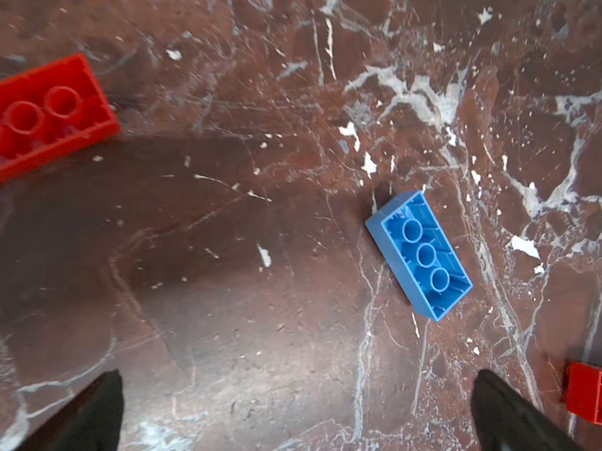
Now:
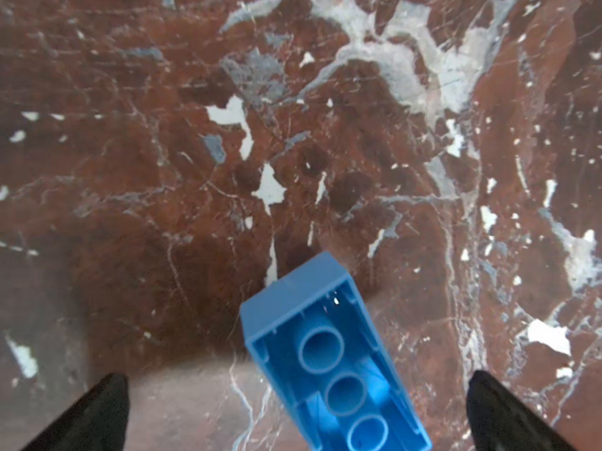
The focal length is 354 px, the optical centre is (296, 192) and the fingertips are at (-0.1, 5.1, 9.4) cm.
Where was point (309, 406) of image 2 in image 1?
[410, 261]
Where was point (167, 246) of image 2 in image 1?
[326, 196]
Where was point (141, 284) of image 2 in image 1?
[315, 215]
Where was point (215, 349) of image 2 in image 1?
[351, 251]
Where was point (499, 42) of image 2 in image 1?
[463, 89]
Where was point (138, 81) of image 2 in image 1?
[310, 118]
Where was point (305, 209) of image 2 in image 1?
[386, 175]
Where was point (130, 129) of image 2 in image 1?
[308, 139]
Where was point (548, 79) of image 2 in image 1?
[491, 105]
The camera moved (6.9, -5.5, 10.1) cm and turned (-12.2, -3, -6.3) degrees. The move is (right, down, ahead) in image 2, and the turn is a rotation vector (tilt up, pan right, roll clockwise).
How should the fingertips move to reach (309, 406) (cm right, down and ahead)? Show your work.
In image 1: (410, 261)
Lens distortion: small
Corrected for the turn = (410, 261) rotated by (12.2, 3, 6.3) degrees = (424, 198)
Shift in y = 198 - 406 = -208 px
Pixels from centre = 198 - 192 = 6 px
Depth = (focal length * move down - pixels from centre * move ahead) / shift = (354 * (-5.5) - 6 * 10.1) / (-208) = (-1947 - 60.6) / (-208) = -2007.6 / (-208) = 9.7 cm
Right of the camera: about 0.4 cm
Down from the camera: about 5.5 cm
Offset = (right, down, depth) - fingertips = (0.4, 5.5, 9.7) - (-0.1, 5.1, 9.4) = (0.5, 0.4, 0.3) cm
If I closed now, would that point be between the fingertips? yes
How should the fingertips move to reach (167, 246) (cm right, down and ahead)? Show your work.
In image 1: (326, 196)
Lens distortion: small
Corrected for the turn = (326, 196) rotated by (12.2, 3, 6.3) degrees = (349, 124)
Shift in x = 349 - 167 = 182 px
Pixels from centre = 349 - 296 = 53 px
Depth = (focal length * move right - pixels from centre * move ahead) / shift = (354 * 6.9 - 53 * 10.1) / 182 = (2442.6 - 535.3) / 182 = 1907.3 / 182 = 10.5 cm
Right of the camera = (x - centre x) * depth / focal length = (167 - 296) * 10.5 / 354 = -3.8 cm
Down from the camera = (y - centre y) * depth / focal length = (246 - 192) * 10.5 / 354 = 1.6 cm
Offset = (right, down, depth) - fingertips = (-3.8, 1.6, 10.5) - (-0.1, 5.1, 9.4) = (-3.7, -3.5, 1.1) cm
If I closed now, would that point be between the fingertips? no
